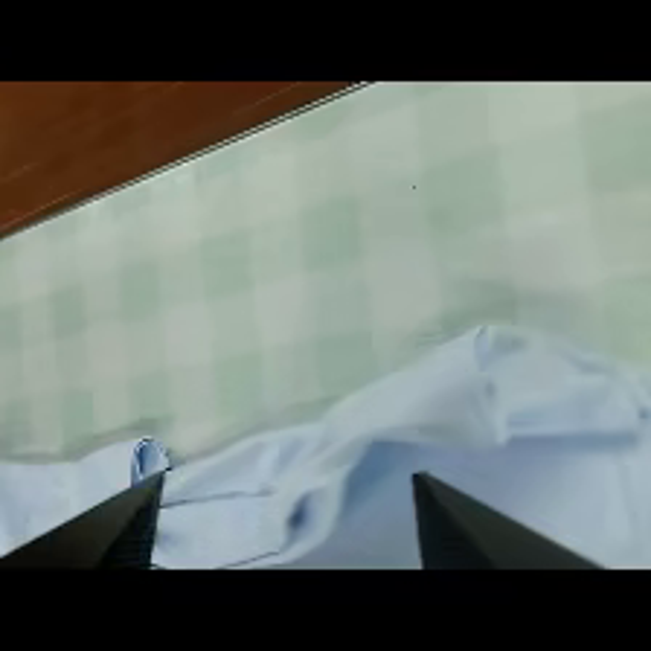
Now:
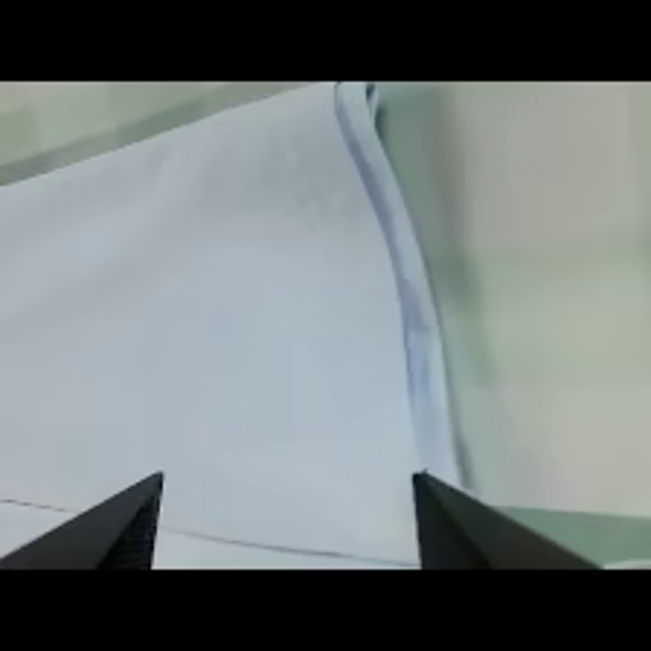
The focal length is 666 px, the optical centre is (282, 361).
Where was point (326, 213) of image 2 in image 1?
out of view
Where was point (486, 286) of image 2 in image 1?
out of view
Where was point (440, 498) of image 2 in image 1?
on the gripper
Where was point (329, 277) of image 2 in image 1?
out of view
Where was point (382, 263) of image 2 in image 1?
out of view
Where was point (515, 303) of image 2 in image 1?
out of view
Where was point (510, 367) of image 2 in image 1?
out of view
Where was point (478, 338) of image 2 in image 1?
out of view
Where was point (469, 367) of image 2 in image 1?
out of view
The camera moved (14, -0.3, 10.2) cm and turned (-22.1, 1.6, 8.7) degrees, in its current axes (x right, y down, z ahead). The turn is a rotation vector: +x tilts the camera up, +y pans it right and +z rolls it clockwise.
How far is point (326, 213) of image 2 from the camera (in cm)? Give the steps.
Match in image 1: out of view, so can't triangulate
Estimated depth ≈ 21.3 cm
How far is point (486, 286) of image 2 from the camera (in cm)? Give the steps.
Match in image 1: out of view, so can't triangulate
Estimated depth ≈ 19.6 cm
